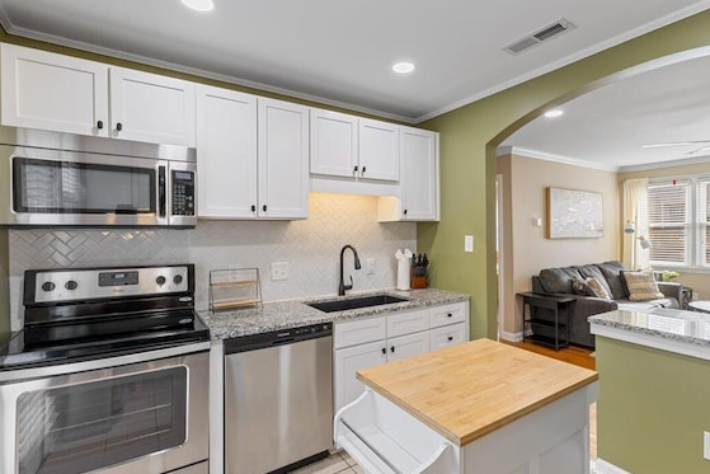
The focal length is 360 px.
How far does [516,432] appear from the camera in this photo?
3.65 ft

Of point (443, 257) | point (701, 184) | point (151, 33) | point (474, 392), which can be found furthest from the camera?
point (701, 184)

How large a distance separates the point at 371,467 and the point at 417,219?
2292mm

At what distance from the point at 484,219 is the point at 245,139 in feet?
6.19

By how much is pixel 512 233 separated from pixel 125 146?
14.4 ft

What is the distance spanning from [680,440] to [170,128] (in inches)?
127

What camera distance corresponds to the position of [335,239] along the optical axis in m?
3.04

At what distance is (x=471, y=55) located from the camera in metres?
2.23

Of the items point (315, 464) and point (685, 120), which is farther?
point (685, 120)

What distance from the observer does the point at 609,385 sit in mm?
2036

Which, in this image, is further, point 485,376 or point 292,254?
point 292,254

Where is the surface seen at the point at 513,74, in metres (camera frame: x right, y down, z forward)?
(1.12, -1.15, 2.49)

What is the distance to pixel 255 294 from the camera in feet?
8.51

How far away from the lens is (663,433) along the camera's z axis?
182cm

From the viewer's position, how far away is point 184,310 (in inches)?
88.1

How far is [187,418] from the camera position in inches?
71.9

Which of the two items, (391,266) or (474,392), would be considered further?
(391,266)

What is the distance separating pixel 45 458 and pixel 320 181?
2.04 m

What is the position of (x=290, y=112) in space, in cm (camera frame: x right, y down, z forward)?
(-44, -86, 251)

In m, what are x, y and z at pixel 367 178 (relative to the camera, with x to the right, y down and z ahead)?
(0.11, -0.47, 2.87)

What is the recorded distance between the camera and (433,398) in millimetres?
1188

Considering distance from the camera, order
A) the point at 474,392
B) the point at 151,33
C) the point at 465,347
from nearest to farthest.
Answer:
the point at 474,392 < the point at 465,347 < the point at 151,33

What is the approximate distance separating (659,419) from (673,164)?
587 centimetres
